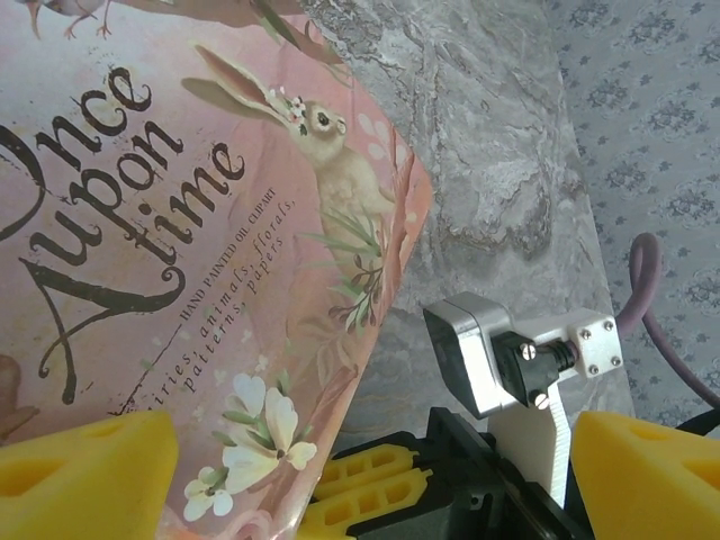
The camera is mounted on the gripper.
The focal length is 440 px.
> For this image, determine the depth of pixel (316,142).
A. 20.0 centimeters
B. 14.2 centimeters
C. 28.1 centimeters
B
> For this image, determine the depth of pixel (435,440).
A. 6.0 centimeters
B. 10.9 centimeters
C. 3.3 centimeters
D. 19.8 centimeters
D
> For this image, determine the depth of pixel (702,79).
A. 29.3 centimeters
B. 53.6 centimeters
B
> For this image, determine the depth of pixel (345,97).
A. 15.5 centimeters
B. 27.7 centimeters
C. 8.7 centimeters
A
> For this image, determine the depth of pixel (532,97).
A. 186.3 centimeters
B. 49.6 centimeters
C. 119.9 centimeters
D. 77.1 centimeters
B
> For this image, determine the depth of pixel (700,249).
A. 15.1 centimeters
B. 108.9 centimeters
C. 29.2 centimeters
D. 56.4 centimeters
D
